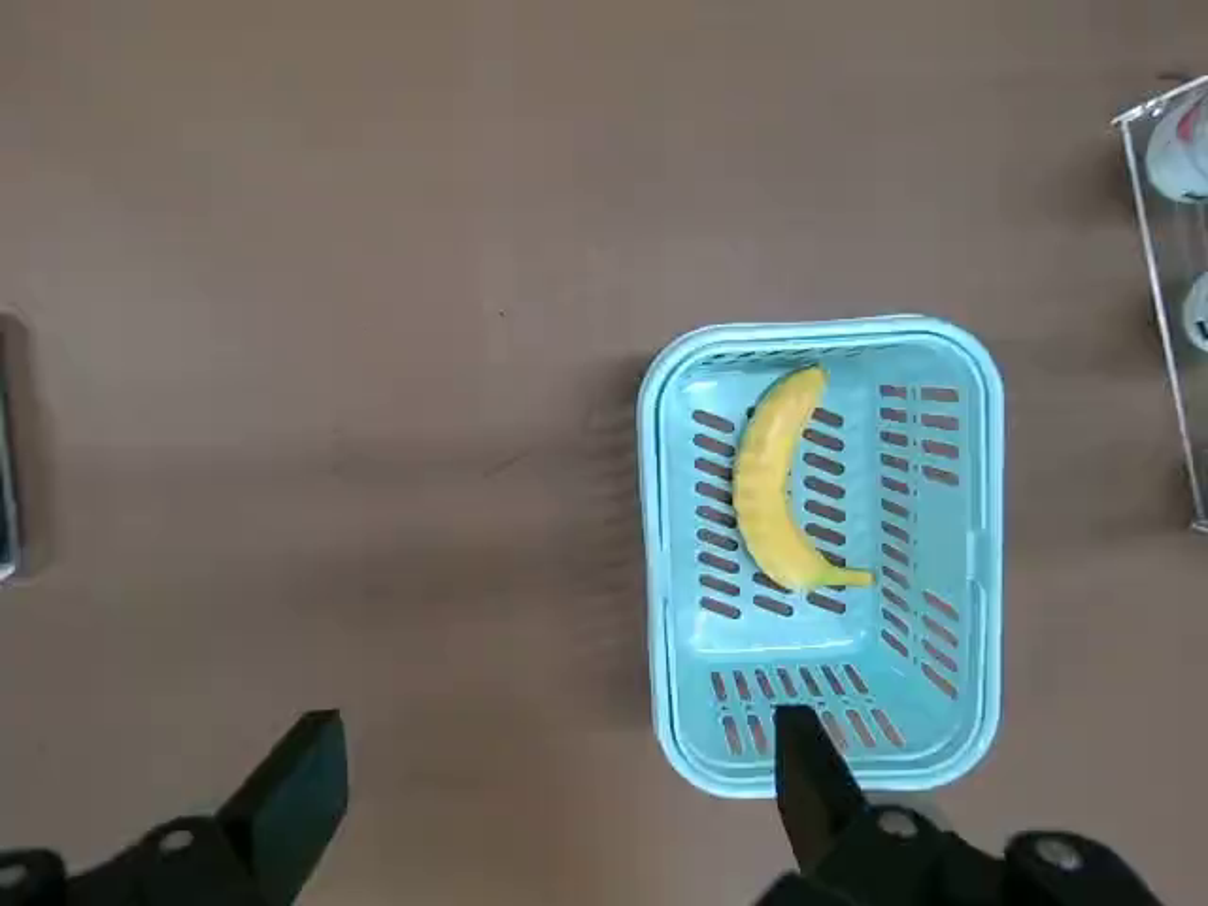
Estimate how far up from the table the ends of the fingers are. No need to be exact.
39 cm
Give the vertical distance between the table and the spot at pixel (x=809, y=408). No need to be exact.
2 cm
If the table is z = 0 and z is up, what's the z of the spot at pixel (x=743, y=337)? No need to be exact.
15 cm
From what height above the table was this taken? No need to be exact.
54 cm
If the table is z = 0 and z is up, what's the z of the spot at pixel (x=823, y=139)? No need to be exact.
0 cm
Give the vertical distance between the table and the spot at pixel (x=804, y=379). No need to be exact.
2 cm
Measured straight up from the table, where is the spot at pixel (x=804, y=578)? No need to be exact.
2 cm
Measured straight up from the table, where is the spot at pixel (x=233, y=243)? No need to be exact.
0 cm
